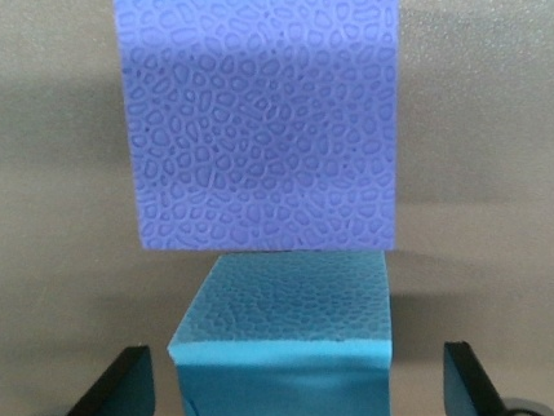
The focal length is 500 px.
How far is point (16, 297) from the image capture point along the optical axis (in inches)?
8.03

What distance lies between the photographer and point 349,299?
136 mm

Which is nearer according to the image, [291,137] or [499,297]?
[291,137]

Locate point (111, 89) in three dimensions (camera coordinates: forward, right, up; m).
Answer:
(0.174, -0.055, 0.040)

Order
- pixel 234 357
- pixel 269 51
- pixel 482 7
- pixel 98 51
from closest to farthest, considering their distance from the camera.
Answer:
pixel 269 51, pixel 234 357, pixel 482 7, pixel 98 51

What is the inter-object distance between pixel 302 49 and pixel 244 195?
0.034 metres

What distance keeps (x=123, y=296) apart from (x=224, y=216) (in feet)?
0.321

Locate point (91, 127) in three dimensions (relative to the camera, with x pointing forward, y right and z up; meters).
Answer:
(0.179, -0.064, 0.028)

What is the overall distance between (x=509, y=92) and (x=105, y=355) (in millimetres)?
178

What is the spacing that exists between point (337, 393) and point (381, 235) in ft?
0.137

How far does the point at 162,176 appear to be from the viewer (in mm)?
115

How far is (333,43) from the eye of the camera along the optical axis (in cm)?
10.1

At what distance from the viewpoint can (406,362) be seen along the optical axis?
0.186m

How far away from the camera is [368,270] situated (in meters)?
0.148

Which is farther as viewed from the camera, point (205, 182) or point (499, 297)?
point (499, 297)

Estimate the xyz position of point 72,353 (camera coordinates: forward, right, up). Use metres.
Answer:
(0.207, -0.079, -0.057)

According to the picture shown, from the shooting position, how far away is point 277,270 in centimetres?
15.3

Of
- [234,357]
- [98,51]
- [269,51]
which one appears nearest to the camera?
[269,51]

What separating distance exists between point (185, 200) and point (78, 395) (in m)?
0.137

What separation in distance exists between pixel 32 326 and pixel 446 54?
18.3 centimetres

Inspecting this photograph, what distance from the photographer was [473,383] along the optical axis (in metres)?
0.126

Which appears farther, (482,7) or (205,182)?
(482,7)

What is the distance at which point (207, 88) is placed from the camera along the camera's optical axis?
0.353 feet
